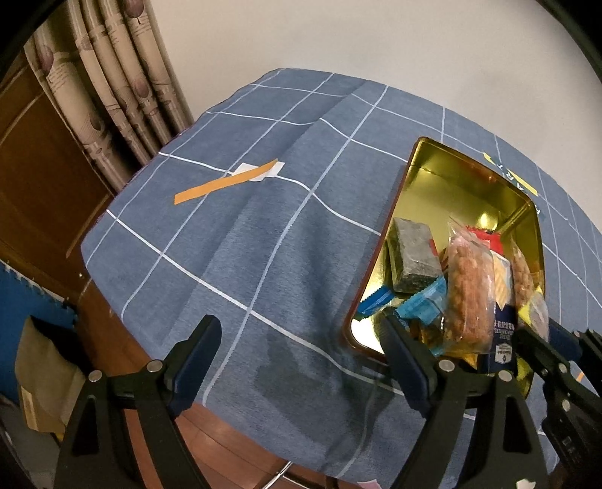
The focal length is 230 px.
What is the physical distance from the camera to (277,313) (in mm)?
174

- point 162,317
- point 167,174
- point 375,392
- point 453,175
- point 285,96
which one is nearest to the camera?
point 375,392

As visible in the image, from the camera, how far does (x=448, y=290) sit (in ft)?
0.447

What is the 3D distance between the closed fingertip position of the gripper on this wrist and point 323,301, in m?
0.053

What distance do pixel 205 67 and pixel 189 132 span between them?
1.501 feet

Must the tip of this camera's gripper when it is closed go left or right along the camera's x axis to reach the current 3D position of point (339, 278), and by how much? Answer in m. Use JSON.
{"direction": "right", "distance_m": 0.034}

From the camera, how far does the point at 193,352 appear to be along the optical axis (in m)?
0.078

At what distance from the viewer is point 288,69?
1.383 feet

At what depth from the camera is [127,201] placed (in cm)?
26.0

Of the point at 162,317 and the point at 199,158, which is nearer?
the point at 162,317

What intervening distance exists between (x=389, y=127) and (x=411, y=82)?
0.187m

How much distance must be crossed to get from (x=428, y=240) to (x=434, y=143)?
0.418 ft

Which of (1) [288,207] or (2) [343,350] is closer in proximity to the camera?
(2) [343,350]

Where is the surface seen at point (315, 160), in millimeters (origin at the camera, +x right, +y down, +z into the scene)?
(17, -108, 245)

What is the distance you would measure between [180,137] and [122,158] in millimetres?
574

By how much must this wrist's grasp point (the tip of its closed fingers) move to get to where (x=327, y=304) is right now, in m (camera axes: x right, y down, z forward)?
(0.022, 0.003, 0.050)

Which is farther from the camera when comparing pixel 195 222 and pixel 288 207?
pixel 195 222

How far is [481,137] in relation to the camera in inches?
11.51

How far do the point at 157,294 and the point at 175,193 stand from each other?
0.133 metres

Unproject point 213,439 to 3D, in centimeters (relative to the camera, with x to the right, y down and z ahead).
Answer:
(-29.8, 63.3, 57.2)

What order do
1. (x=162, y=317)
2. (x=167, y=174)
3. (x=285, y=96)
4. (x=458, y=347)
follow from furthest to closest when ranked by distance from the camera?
(x=285, y=96) > (x=167, y=174) > (x=162, y=317) > (x=458, y=347)

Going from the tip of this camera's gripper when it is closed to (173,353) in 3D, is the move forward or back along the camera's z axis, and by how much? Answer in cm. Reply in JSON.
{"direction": "back", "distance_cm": 5.5}

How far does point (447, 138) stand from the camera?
11.25 inches

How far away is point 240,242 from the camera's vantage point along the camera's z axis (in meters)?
0.204

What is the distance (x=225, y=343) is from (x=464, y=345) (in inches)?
6.97

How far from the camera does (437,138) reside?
0.284 metres

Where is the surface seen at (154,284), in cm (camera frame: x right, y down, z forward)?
(-14.9, 2.9, 20.2)
